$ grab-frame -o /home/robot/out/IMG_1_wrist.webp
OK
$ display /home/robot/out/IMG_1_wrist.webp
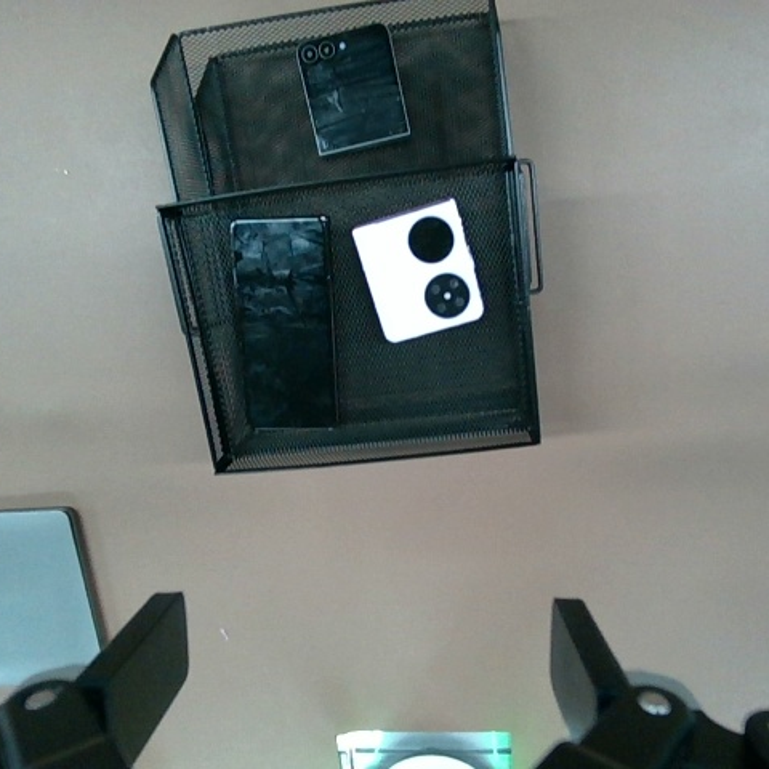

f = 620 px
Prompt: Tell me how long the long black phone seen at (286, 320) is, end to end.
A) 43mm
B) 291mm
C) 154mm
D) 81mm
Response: C

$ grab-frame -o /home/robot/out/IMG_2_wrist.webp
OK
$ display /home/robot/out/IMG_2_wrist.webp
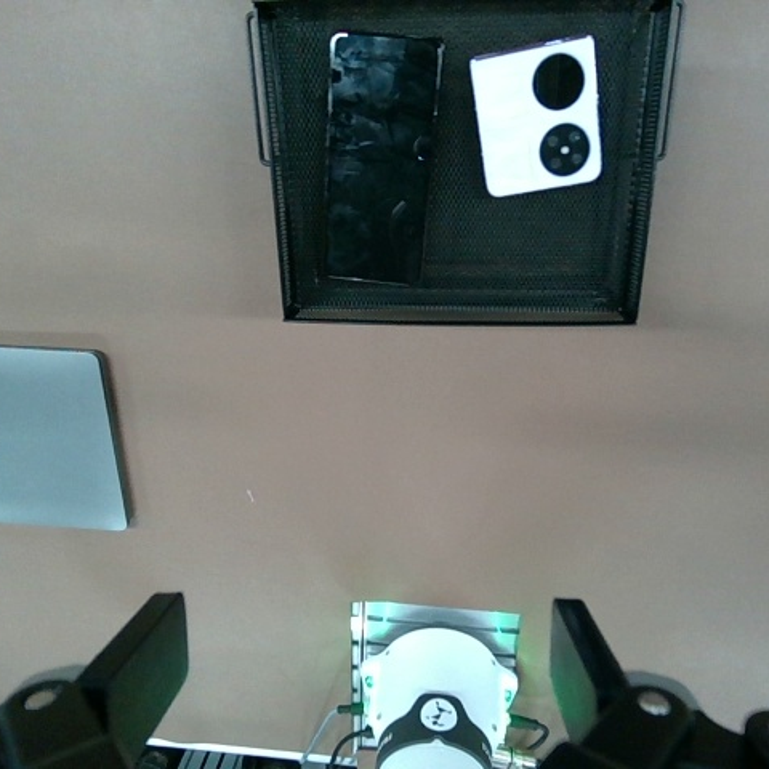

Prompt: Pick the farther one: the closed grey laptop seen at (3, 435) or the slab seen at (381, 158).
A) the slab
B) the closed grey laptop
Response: B

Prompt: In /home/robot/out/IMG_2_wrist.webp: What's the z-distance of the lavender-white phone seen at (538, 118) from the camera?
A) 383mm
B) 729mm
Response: A

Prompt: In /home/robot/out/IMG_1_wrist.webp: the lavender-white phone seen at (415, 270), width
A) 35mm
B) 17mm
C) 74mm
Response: C

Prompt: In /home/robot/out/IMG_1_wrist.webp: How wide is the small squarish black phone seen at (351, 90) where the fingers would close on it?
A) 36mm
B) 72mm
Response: B

